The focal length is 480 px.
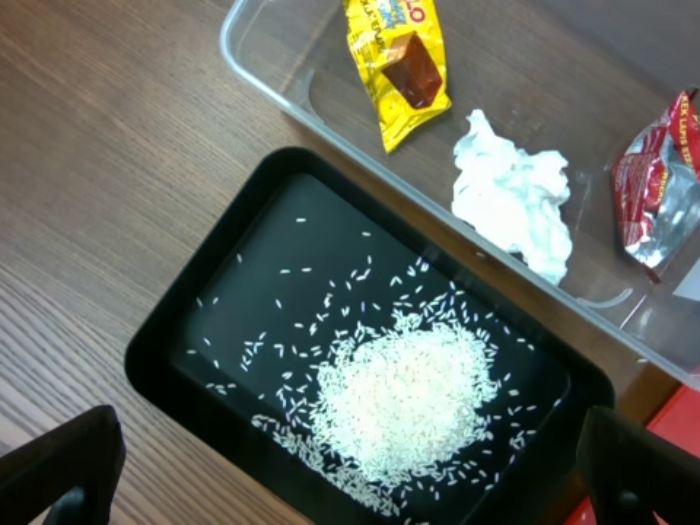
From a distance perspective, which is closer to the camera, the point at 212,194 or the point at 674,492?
the point at 674,492

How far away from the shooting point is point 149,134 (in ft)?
1.097

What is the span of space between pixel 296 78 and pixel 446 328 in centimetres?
20.3

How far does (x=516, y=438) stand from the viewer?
1.089 ft

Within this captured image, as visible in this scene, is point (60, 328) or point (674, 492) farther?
point (60, 328)

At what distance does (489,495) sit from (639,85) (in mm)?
306

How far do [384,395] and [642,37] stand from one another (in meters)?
0.307

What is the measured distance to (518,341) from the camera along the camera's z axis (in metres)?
0.329

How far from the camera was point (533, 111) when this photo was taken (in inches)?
12.82

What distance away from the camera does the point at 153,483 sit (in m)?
0.342

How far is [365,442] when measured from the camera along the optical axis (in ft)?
1.100

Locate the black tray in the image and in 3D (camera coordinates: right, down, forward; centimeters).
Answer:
(165, 343), at (-13.1, 5.8, 33.7)

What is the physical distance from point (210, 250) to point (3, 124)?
178 millimetres

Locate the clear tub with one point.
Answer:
(270, 66)

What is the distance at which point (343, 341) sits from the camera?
0.332 metres

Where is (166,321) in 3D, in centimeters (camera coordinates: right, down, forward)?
(-12.7, 4.1, 33.0)

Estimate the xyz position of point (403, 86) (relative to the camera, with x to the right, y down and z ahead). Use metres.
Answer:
(0.033, -0.110, 0.296)

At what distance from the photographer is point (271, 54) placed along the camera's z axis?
1.081 ft

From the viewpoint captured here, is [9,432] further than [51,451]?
Yes
